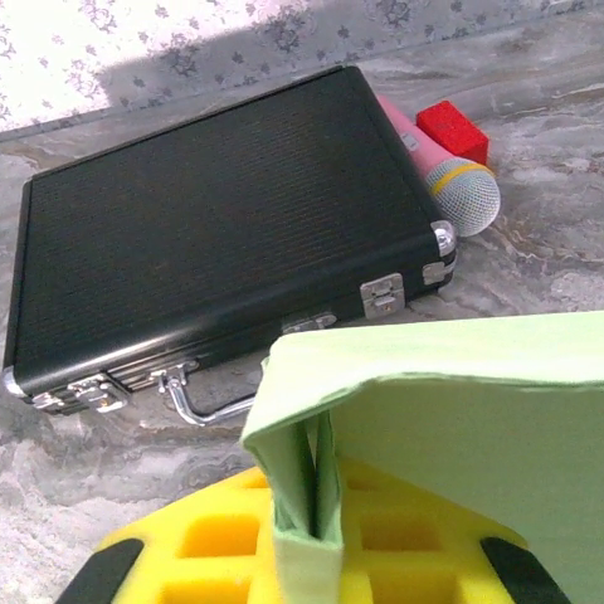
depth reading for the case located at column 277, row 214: 32.7 centimeters
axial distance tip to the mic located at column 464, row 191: 25.9 centimeters
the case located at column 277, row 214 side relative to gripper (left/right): Left
